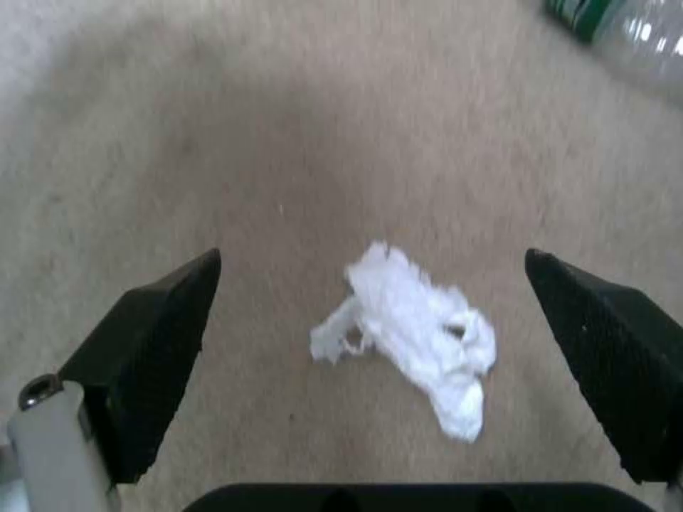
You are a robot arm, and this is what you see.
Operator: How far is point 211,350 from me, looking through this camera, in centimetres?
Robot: Approximately 20.0 cm.
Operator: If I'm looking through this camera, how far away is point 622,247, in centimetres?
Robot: I'd say 20.3 cm.
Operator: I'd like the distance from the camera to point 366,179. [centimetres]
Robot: I'd estimate 23.0 cm.
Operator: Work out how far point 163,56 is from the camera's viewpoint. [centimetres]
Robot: Roughly 27.8 cm.
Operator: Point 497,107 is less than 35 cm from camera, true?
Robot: yes
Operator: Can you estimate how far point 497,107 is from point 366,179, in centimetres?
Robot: They're about 10.1 cm apart.
